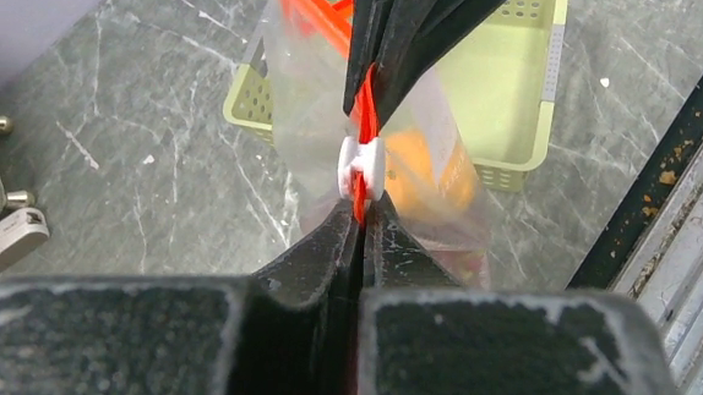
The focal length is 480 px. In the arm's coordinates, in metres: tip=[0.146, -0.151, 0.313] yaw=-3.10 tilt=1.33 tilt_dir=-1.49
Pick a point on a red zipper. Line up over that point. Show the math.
Red zipper: pixel (364, 120)
Going straight down, the gripper lands at: (393, 199)
Offset right in the picture ≈ -0.007 m
Offset up in the picture ≈ 0.022 m
Picture right, in the arm's axes = (cos(yaw), sin(yaw)) = (cos(-3.10), sin(-3.10)) = (-0.999, -0.042)
Picture up, in the arm's axes = (-sin(yaw), cos(yaw)) = (0.042, -0.999)
Move = offset right × picture right + offset up × picture up = -0.007 × (-0.999, -0.042) + 0.022 × (0.042, -0.999) = (0.008, -0.022) m
New position = tip + move = (0.146, -0.151) + (0.008, -0.022) = (0.154, -0.173) m
Distance to move = √(0.008² + (-0.022)²) = 0.023 m
Lined up to begin with (within 0.02 m)? 0.023 ≥ 0.02, so no
